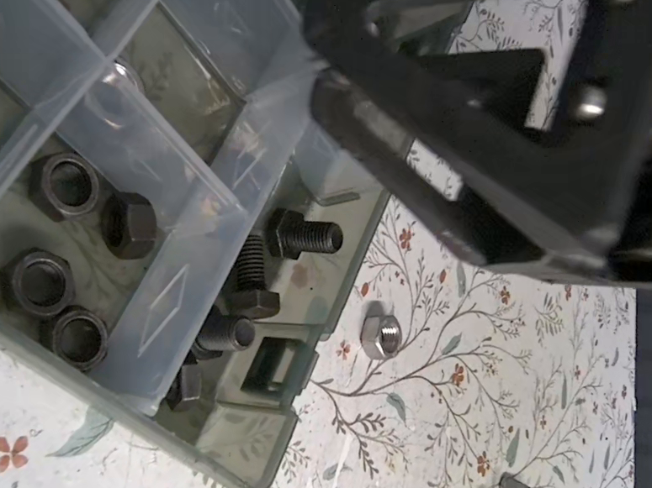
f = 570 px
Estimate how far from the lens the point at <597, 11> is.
approx. 0.133 meters
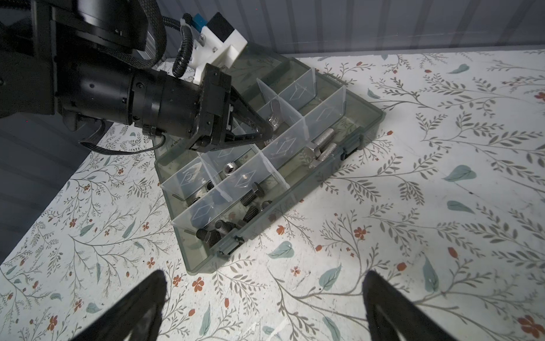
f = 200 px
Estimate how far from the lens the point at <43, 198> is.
approx. 0.481 meters
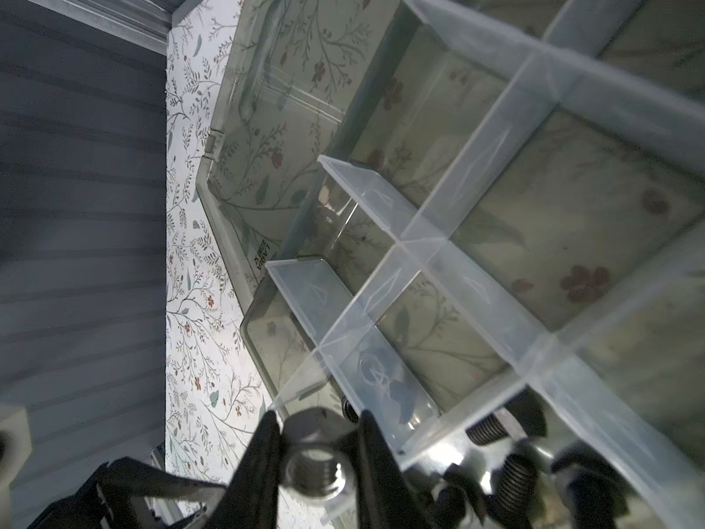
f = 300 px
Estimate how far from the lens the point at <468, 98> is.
approx. 0.161 meters
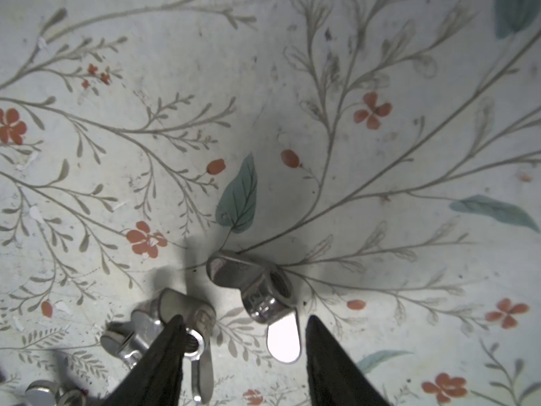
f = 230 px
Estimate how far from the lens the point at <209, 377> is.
approx. 0.109 meters
